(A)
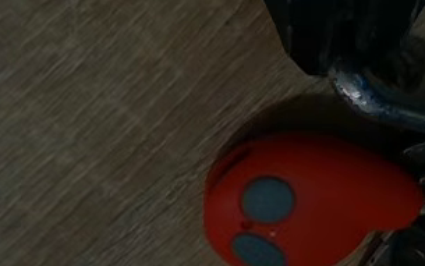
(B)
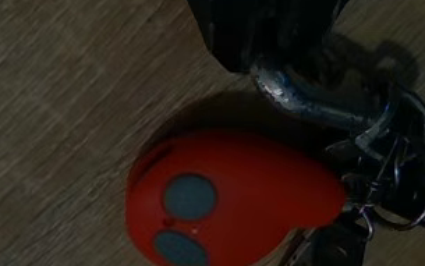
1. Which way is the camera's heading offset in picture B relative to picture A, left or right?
right
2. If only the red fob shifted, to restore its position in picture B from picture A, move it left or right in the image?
left
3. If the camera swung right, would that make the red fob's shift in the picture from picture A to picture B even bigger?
yes
